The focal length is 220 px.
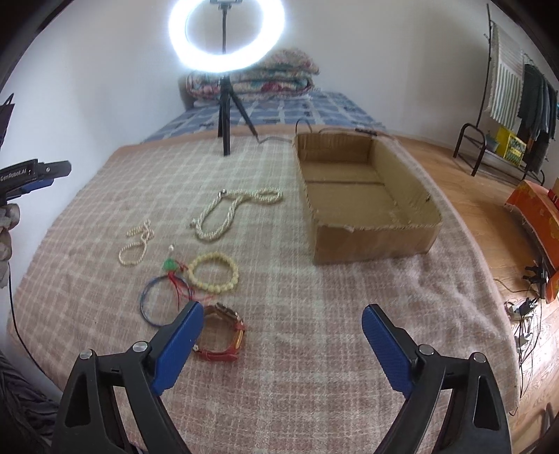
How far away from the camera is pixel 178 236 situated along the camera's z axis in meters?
0.288

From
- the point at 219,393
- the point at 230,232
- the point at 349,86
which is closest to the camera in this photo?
the point at 219,393

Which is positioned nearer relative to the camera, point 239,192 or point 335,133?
point 239,192

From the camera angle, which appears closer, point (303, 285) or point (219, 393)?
point (219, 393)

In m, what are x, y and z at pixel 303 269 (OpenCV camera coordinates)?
(0.025, 0.030, 0.247)

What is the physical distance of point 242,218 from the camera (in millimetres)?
307

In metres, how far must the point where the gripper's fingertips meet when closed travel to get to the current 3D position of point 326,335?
0.094

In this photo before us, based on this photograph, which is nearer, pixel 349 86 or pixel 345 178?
pixel 345 178

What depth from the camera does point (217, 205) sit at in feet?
1.084

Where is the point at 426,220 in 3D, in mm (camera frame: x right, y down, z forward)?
(197, -31, 243)

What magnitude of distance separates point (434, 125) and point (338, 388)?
7.136ft

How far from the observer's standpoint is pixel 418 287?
0.715 feet

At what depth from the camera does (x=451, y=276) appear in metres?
0.225

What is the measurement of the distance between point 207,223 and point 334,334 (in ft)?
0.748

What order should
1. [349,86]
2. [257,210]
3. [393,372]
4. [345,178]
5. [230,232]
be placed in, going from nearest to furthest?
[393,372] → [230,232] → [257,210] → [345,178] → [349,86]

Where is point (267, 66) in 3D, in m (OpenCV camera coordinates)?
(-0.077, -0.943, 0.862)

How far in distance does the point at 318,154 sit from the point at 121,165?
584 millimetres

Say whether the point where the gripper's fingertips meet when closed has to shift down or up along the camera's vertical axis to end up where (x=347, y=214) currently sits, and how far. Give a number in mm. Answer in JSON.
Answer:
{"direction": "up", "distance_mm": 78}

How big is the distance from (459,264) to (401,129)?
1815 millimetres

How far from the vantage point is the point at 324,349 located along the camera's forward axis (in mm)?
184

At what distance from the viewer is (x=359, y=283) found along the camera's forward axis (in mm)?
229

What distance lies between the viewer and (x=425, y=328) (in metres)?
0.184

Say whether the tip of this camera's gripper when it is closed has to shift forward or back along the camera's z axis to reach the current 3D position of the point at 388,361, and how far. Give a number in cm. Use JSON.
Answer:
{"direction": "back", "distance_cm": 5.7}

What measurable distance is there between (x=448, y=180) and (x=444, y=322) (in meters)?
1.341

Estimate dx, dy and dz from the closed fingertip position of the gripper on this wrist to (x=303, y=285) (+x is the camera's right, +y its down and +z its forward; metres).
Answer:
(0.023, 0.010, 0.103)

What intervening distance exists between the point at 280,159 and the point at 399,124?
1.685 meters

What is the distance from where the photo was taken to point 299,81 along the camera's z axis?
37.48 inches
